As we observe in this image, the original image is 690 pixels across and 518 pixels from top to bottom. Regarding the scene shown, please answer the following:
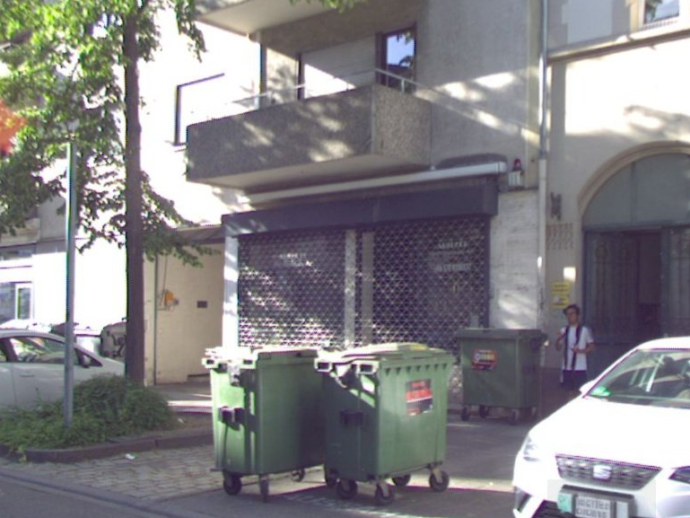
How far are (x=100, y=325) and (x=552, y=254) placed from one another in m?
11.8

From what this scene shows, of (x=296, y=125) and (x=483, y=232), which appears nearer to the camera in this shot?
(x=483, y=232)

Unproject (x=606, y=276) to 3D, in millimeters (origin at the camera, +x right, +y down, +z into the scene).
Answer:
(3915, 262, 13352)

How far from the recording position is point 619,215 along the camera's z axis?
12848mm

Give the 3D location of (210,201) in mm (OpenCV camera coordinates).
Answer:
(-2771, -1153, 18636)

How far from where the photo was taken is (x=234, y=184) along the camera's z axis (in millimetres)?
16546

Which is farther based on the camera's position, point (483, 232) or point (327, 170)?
point (327, 170)

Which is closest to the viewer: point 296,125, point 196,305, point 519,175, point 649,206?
point 649,206

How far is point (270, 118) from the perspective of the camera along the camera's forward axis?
15.4 metres

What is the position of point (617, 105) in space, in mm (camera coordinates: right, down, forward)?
(3871, -2109, 12724)

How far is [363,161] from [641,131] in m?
4.10

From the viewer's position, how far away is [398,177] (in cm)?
1530

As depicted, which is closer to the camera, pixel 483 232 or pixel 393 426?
pixel 393 426

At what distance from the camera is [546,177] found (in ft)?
43.9

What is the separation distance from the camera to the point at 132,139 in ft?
39.3

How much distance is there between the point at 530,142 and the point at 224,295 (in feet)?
23.8

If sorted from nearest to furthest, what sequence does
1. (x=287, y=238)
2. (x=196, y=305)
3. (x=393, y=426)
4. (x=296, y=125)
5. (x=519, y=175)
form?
(x=393, y=426) < (x=519, y=175) < (x=296, y=125) < (x=287, y=238) < (x=196, y=305)

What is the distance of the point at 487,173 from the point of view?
1375cm

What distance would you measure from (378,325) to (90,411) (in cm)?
565

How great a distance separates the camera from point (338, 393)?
769cm

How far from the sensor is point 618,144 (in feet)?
41.6

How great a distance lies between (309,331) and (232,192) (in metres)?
3.75

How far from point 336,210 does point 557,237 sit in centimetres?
406
